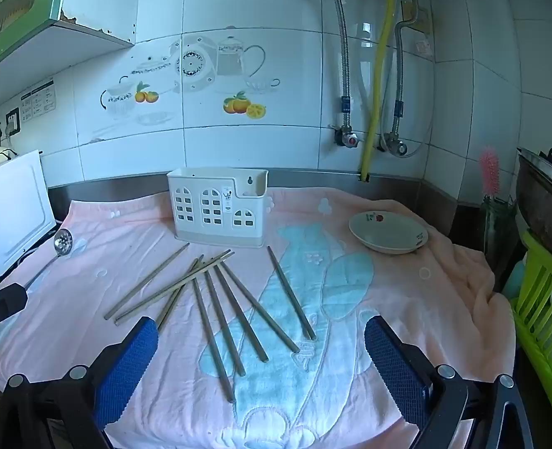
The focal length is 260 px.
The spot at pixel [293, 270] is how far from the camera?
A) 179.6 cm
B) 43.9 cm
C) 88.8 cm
B
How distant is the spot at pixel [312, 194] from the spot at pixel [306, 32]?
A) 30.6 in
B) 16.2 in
B
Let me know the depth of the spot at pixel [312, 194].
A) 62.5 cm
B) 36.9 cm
A
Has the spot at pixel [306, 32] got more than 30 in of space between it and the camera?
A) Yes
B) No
B
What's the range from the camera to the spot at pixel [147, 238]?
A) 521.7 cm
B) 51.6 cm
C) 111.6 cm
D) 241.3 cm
B
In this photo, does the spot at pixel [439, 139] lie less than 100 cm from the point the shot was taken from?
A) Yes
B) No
A
